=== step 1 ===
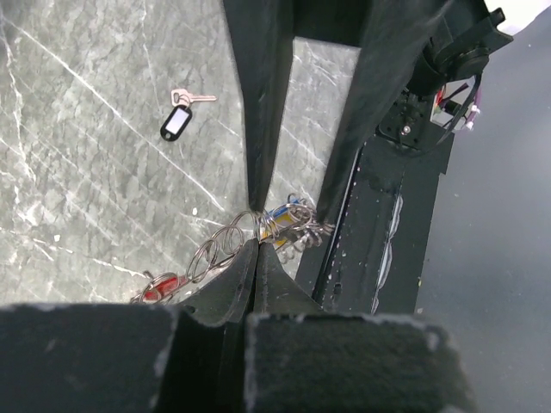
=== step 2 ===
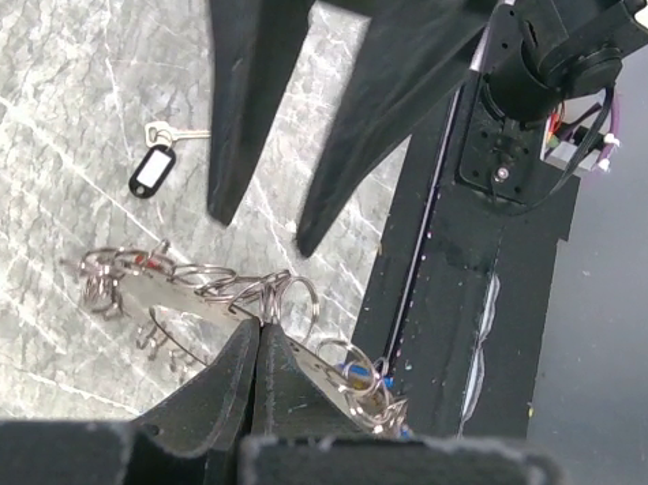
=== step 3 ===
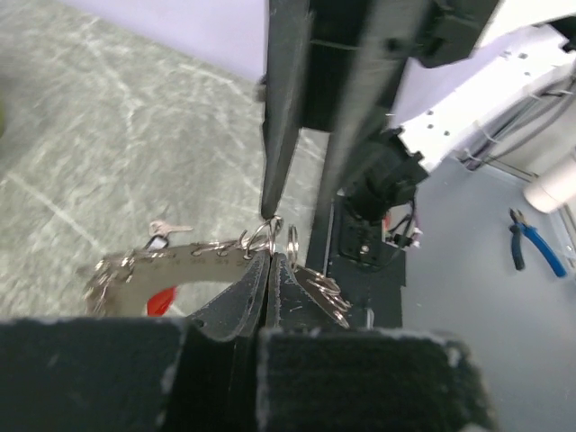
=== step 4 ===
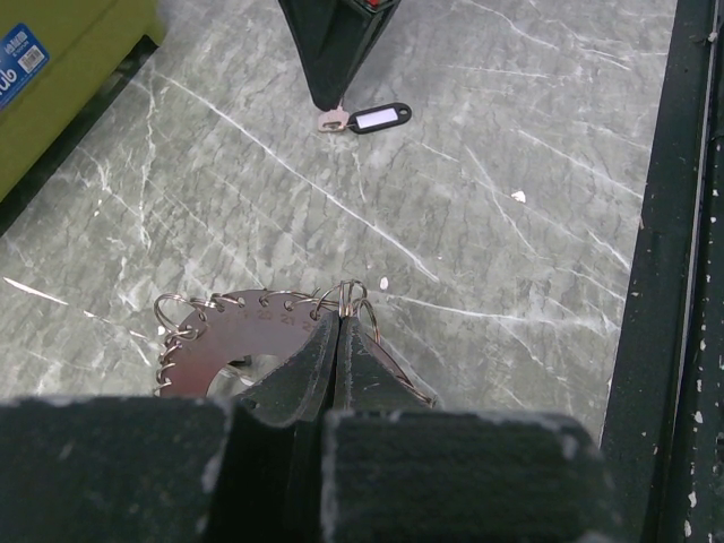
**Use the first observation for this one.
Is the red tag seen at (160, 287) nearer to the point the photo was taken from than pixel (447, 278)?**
yes

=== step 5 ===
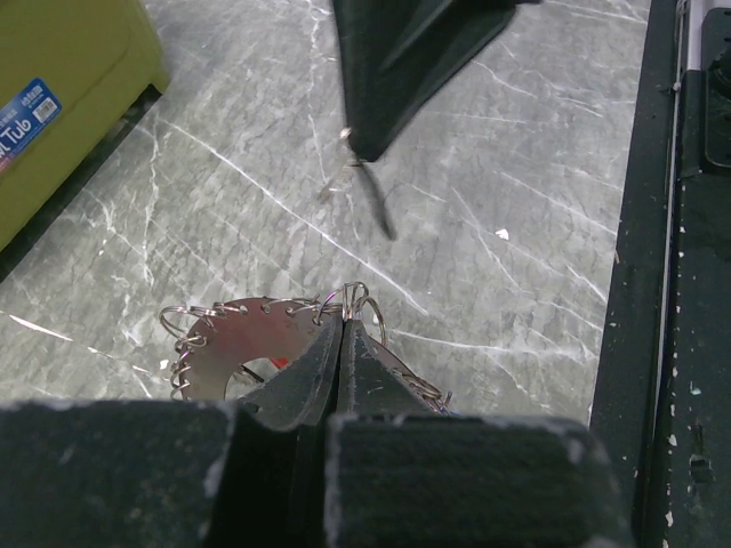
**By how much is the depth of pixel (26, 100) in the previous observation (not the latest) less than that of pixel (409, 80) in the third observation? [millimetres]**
384 millimetres

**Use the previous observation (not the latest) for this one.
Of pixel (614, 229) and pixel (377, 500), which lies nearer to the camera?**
pixel (377, 500)

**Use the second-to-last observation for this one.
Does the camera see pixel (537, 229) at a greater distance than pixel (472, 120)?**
no

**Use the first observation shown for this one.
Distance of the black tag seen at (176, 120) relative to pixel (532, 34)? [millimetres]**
583 millimetres

